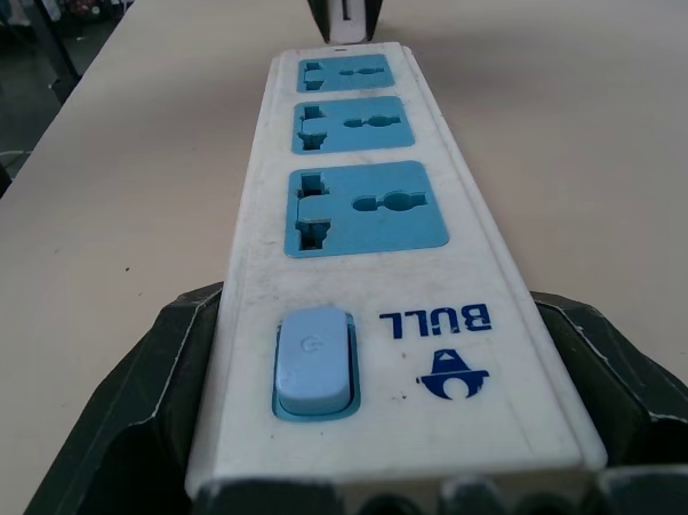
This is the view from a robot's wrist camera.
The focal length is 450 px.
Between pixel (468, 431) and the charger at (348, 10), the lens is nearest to pixel (468, 431).
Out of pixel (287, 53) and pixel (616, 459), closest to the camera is pixel (616, 459).
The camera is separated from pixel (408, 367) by 6.8 cm.
